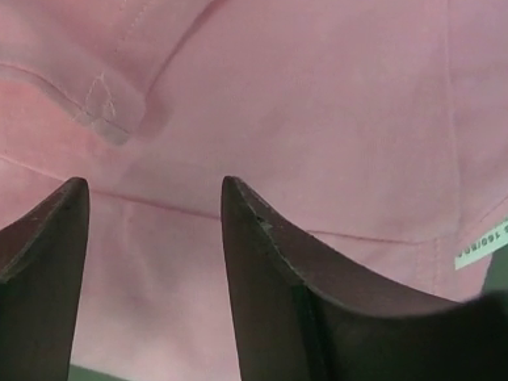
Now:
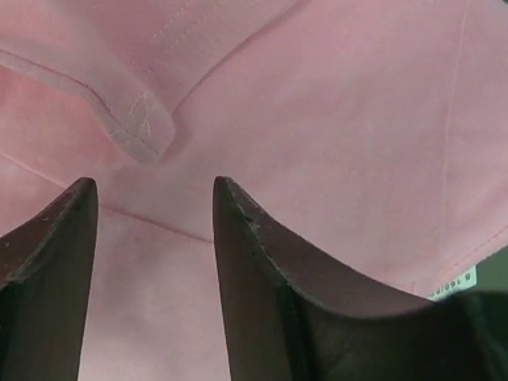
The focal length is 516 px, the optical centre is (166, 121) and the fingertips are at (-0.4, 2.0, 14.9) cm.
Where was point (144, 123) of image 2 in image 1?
[106, 103]
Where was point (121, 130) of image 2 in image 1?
[82, 113]
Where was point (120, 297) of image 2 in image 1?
[119, 278]
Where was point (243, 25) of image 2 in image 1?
out of view
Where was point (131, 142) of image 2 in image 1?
[97, 123]
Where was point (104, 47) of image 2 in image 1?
[56, 35]
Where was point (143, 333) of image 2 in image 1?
[148, 311]
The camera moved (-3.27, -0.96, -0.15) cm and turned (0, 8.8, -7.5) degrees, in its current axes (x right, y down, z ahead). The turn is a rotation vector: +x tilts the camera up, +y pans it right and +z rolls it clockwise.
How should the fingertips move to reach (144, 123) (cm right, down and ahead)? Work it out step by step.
In image 1: (106, 103)
Lens distortion: small
Corrected for the turn = (106, 103) rotated by (0, -8.8, 7.5) degrees = (27, 89)
Disparity in x = 27 - 144 = -117 px
Pixels from centre = 27 - 166 = -139 px
Depth = (focal length * move right - pixels from centre * move ahead) / disparity = (516 * (-3.27) - (-139) * (-0.15)) / (-117) = (-1687.32 - 20.85) / (-117) = -1708.17 / (-117) = 14.6 cm
Right of the camera = (x - centre x) * depth / focal length = (144 - 166) * 14.6 / 516 = -0.6 cm
Down from the camera = (y - centre y) * depth / focal length = (123 - 121) * 14.6 / 516 = 0.1 cm
From the fingertips = (right, down, depth) - fingertips = (-0.6, 0.1, 14.6) - (-0.4, 2.0, 14.9) = (-0.2, -1.9, -0.3) cm
Would the fingertips close on that exact spot? maybe
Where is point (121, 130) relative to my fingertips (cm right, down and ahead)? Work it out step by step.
In image 1: (82, 113)
Lens distortion: small
Corrected for the turn = (82, 113) rotated by (0, -8.8, 7.5) degrees = (0, 96)
Disparity in x = 0 - 121 = -121 px
Pixels from centre = 0 - 166 = -166 px
Depth = (focal length * move right - pixels from centre * move ahead) / disparity = (516 * (-3.27) - (-166) * (-0.15)) / (-121) = (-1687.32 - 24.9) / (-121) = -1712.22 / (-121) = 14.2 cm
Right of the camera = (x - centre x) * depth / focal length = (121 - 166) * 14.2 / 516 = -1.2 cm
Down from the camera = (y - centre y) * depth / focal length = (130 - 121) * 14.2 / 516 = 0.2 cm
From the fingertips = (right, down, depth) - fingertips = (-1.2, 0.2, 14.2) - (-0.4, 2.0, 14.9) = (-0.8, -1.8, -0.7) cm
Would the fingertips close on that exact spot? maybe
